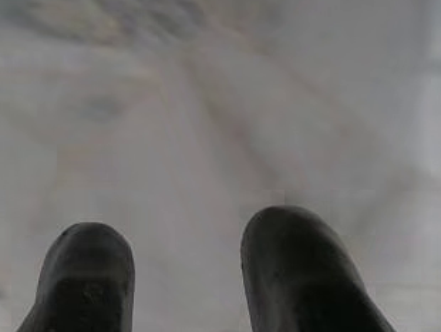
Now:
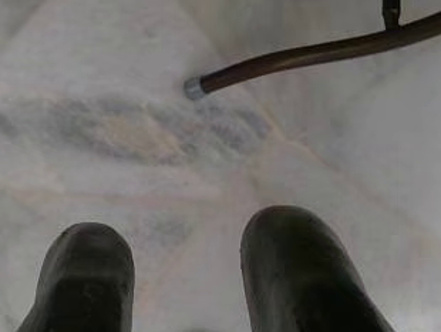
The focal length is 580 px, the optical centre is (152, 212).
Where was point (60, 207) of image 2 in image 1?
[0, 82]
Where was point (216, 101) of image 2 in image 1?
out of view
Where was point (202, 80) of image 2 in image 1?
out of view
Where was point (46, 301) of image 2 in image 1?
on the gripper
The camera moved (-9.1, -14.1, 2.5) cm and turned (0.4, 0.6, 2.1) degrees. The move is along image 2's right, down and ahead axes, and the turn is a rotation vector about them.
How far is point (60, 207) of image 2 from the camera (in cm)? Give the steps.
Same point in image 1: (0, 82)
Lens distortion: small
Without the rotation = (0, 82) rotated by (-0.4, -0.6, -2.1) degrees = (-11, 92)
Parallax in y = 92 - 207 = -115 px
Pixels from centre = 92 - 212 = -120 px
Depth = (focal length * move down - pixels from centre * move ahead) / parallax = (580 * (-14.1) - (-120) * 2.5) / (-115) = (-8178 - (-300)) / (-115) = -7878 / (-115) = 68.5 cm
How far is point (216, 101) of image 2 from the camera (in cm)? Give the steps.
Same point in image 1: out of view, so can't triangulate
Estimated depth ~ 70.5 cm
